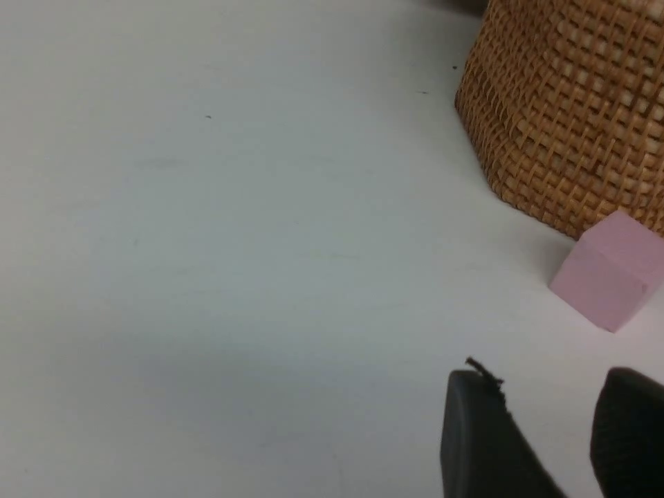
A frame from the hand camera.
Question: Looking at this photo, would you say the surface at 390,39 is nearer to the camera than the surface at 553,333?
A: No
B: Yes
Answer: A

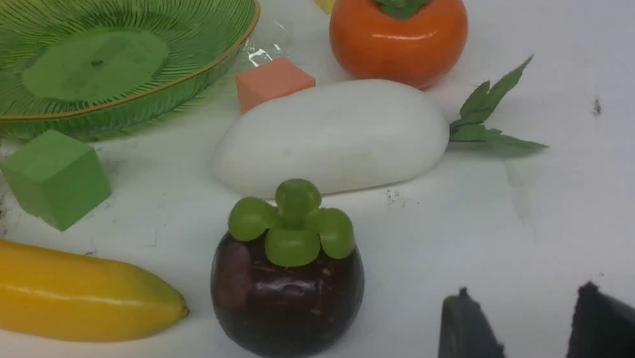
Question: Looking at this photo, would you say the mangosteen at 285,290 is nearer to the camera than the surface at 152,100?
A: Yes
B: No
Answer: A

